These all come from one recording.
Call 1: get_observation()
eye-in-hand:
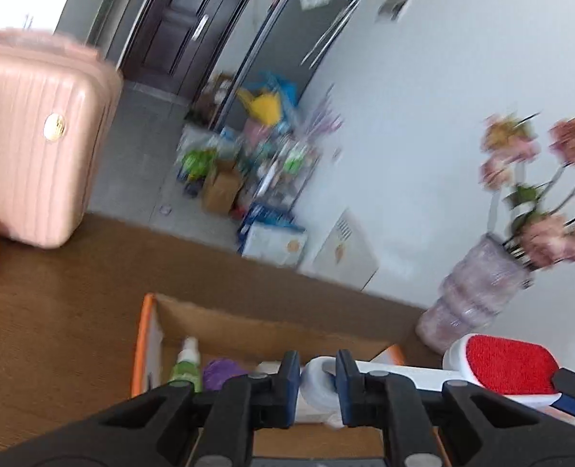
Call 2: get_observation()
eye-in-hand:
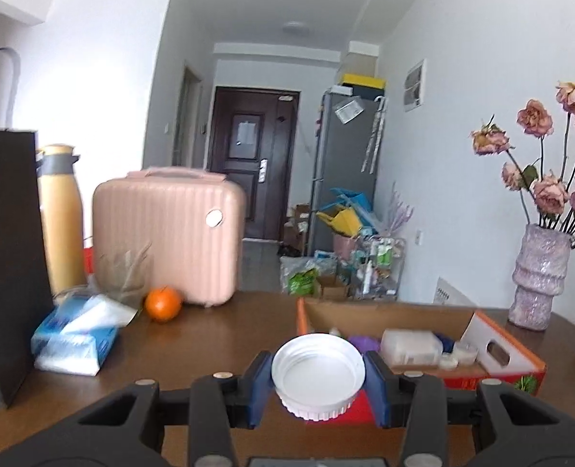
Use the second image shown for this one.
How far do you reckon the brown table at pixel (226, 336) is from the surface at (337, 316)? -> The distance is about 0.19 meters.
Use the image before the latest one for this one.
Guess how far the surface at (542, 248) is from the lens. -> That's 0.38 meters.
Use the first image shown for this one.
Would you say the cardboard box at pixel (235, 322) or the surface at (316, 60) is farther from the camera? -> It's the surface at (316, 60).
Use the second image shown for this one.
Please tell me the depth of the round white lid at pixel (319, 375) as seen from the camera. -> About 0.14 meters.
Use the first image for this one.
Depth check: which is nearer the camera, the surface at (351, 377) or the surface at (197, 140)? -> The surface at (351, 377) sits closer.
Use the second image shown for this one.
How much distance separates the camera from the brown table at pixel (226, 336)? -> 0.56 meters.
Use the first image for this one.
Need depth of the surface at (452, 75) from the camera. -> 1.20 meters from the camera.
